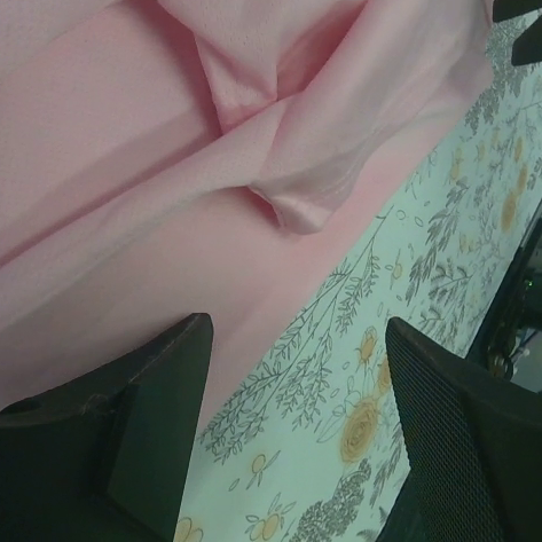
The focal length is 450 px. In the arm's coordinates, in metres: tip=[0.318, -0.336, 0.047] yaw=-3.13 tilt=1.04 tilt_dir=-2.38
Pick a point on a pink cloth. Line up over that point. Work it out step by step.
Pink cloth: pixel (114, 124)
Going straight down, the gripper lands at: (232, 306)
Gap right in the picture ~ -0.041 m
Gap up in the picture ~ 0.062 m
Picture right, in the arm's axes = (cos(yaw), sin(yaw)) = (cos(-3.13), sin(-3.13)) = (-1.000, -0.012)
Picture up, in the arm's axes = (-sin(yaw), cos(yaw)) = (0.012, -1.000)
Move = gap right * picture right + gap up * picture up = -0.041 * (-1.000, -0.012) + 0.062 * (0.012, -1.000) = (0.042, -0.062) m
New position = tip + move = (0.318, -0.336) + (0.042, -0.062) = (0.360, -0.398) m
Distance to move = sqrt(0.042**2 + (-0.062)**2) = 0.075 m
Lined up already (within 0.02 m)? 0.075 >= 0.02, so no
